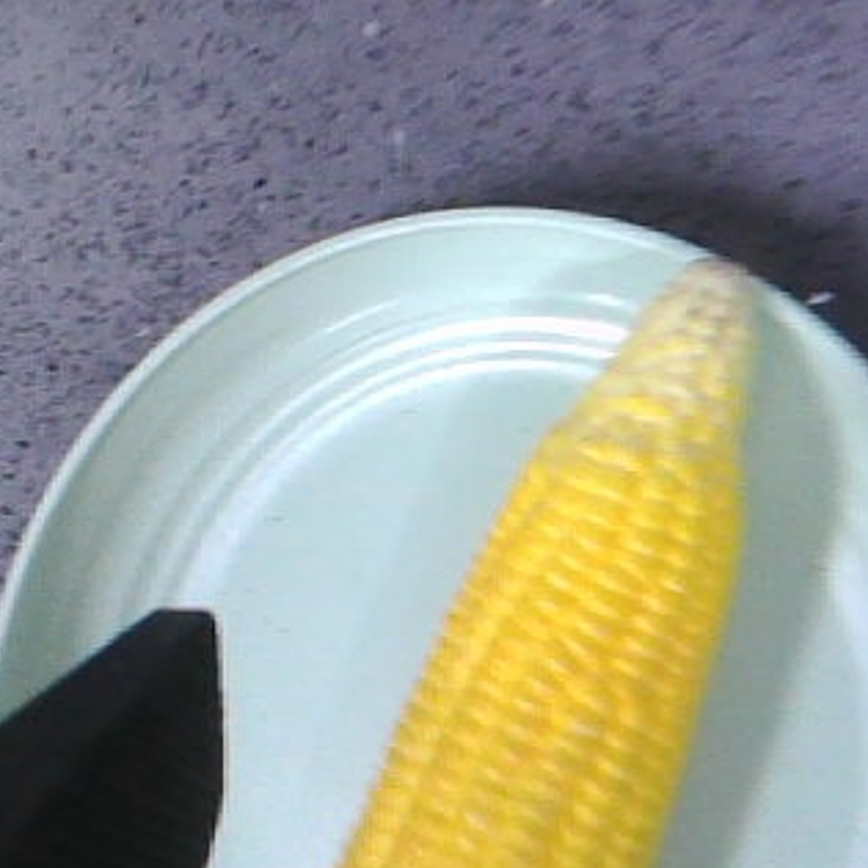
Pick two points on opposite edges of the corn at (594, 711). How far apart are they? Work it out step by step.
Actual size ~ 4.3 cm
Endpoints: (438, 646), (687, 751)
Size in pixels = sqrt((687 - 438)**2 + (751 - 646)**2) = 270 px
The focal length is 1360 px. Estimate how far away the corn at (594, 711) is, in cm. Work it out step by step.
Distance from the camera = focal length * actual size / size in pixels = 1360 * 4.3 / 270 = 21.7 cm
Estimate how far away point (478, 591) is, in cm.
22.0
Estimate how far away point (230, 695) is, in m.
0.271
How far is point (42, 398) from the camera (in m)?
0.305
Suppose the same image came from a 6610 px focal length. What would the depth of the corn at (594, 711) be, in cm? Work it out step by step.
Distance from the camera = focal length * actual size / size in pixels = 6610 * 4.3 / 270 = 105.3 cm
